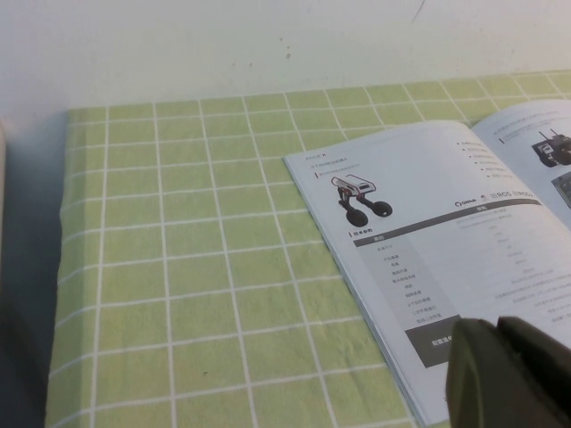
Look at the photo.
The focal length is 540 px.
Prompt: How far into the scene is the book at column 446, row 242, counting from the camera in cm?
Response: 45.5 centimeters

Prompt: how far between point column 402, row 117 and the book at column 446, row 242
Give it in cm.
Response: 20.5 centimeters

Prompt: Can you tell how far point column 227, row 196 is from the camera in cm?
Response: 48.9 centimeters

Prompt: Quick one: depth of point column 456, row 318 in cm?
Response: 39.9 centimeters

